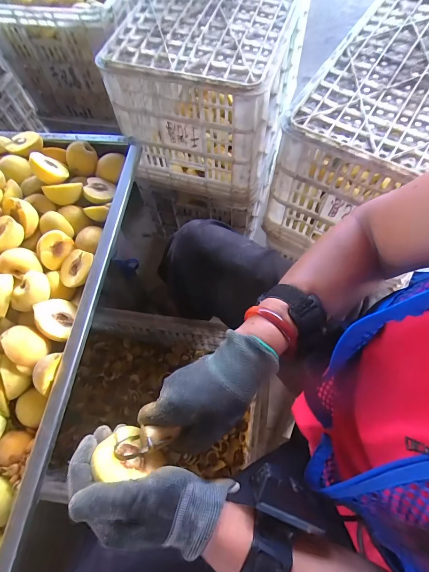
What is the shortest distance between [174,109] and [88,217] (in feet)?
0.92

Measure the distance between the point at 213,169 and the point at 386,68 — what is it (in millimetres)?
373

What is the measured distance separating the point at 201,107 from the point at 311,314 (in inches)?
19.46

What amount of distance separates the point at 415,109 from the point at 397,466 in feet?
1.80

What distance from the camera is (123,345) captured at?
77.6 centimetres

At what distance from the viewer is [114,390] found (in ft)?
2.40

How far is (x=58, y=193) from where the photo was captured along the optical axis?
1.859ft

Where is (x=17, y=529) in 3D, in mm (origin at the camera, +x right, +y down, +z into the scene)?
(-232, 288, 342)

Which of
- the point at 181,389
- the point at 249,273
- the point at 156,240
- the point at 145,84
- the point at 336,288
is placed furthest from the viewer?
the point at 156,240

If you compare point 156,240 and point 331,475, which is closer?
point 331,475

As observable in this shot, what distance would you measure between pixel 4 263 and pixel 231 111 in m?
0.48

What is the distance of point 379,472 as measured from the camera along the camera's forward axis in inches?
8.53

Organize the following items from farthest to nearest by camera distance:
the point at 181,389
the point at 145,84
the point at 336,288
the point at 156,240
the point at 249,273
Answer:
the point at 156,240
the point at 145,84
the point at 249,273
the point at 336,288
the point at 181,389

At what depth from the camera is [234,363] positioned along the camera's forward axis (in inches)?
10.90

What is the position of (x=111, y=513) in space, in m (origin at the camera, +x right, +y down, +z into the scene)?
(-0.074, 0.164, 0.208)

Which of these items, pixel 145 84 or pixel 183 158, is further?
pixel 183 158

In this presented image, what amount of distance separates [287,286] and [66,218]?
1.423ft

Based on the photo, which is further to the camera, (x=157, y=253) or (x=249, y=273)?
(x=157, y=253)

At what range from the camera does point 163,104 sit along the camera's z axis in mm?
623

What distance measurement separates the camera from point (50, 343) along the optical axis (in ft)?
1.48

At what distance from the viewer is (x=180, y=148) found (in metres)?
0.70

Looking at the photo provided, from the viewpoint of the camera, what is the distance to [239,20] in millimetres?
629

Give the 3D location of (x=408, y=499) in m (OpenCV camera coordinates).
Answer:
(0.135, 0.149, 0.201)
